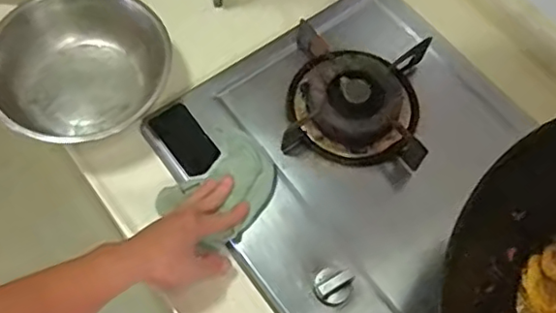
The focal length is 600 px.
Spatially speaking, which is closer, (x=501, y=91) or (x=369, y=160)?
(x=369, y=160)

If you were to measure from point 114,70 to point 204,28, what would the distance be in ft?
0.475

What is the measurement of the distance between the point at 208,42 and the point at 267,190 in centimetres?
25.9

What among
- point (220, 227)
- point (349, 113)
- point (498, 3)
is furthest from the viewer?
point (498, 3)

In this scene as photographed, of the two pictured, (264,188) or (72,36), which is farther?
(72,36)

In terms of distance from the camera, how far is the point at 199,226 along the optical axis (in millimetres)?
626

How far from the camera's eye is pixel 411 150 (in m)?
0.752

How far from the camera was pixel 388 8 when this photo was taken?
0.865 m

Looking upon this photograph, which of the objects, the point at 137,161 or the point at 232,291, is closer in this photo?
the point at 232,291

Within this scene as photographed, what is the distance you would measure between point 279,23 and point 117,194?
34.5 centimetres

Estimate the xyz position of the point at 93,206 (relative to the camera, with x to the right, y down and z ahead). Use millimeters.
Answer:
(-599, 162, 1874)

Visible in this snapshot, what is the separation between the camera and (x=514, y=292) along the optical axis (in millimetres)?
605

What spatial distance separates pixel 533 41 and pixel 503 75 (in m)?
0.059

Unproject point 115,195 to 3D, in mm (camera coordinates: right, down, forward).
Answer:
(-207, 49, 738)

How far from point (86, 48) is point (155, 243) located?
13.31 inches

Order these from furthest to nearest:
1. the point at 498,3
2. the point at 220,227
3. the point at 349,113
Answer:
the point at 498,3
the point at 349,113
the point at 220,227

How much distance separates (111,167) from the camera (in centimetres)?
74.2

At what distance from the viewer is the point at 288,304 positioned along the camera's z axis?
2.279ft

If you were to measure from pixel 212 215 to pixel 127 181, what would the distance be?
146 mm

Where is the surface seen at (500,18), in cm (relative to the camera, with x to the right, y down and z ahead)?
(28.9, -18.2, 84.1)

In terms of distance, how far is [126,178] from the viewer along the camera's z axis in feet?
2.435

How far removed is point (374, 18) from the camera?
0.862m

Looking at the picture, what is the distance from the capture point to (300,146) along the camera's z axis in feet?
2.432
